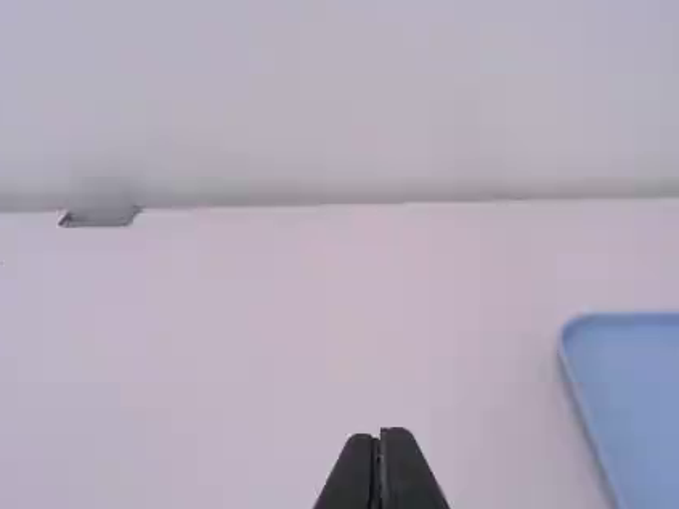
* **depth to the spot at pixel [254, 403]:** 37.5 centimetres
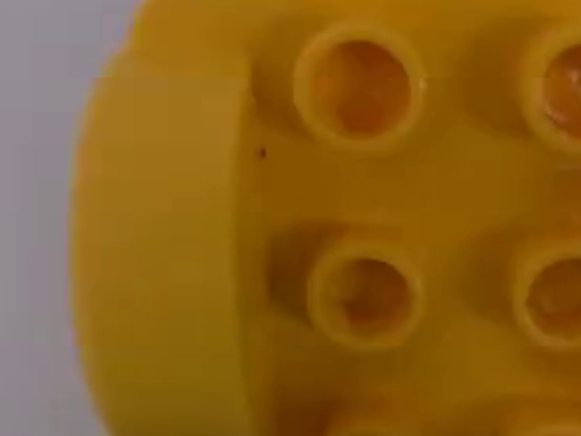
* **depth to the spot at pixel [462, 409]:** 7.1 centimetres
